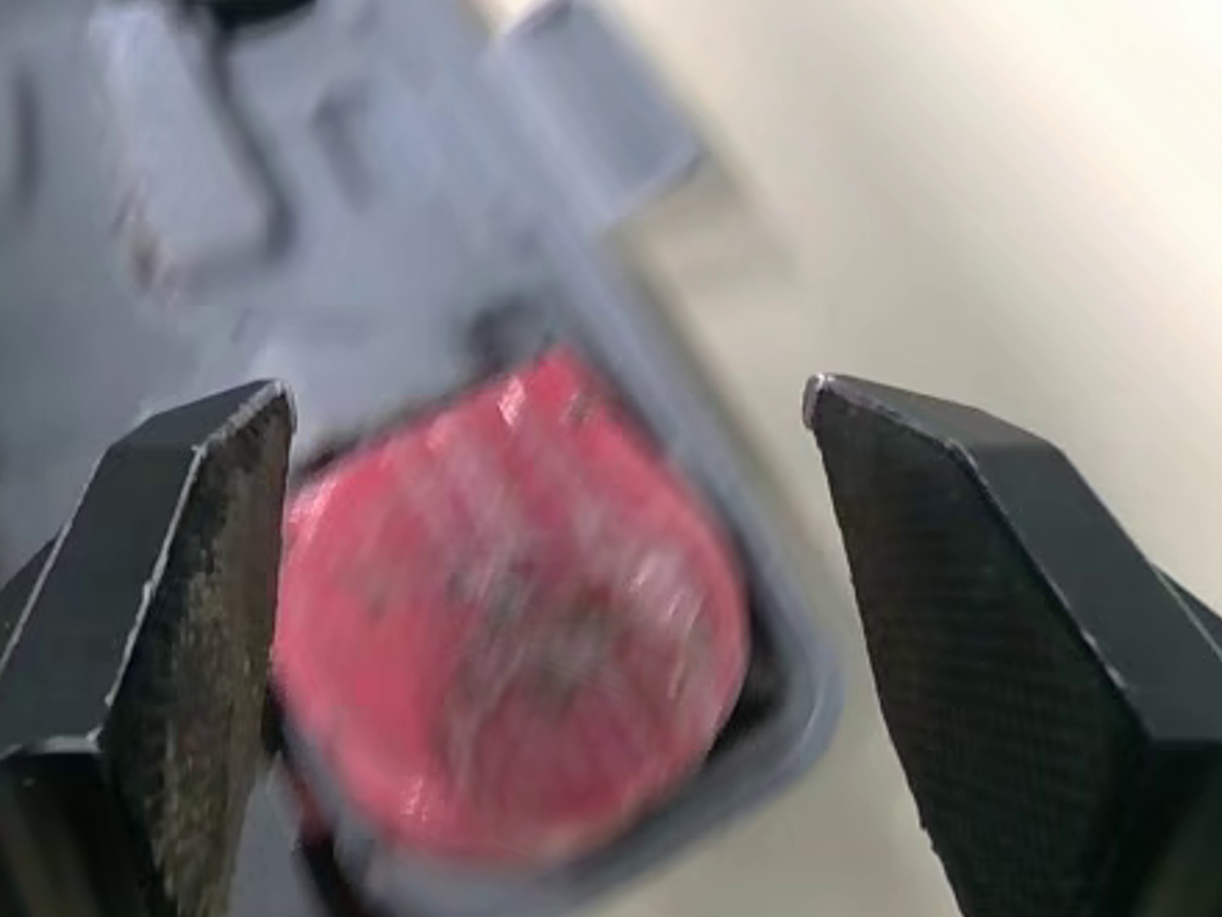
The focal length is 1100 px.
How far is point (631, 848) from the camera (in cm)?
13.4
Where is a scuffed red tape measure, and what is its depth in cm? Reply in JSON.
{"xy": [509, 657], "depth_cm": 13.9}
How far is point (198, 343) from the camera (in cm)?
16.6
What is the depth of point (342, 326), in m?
0.17
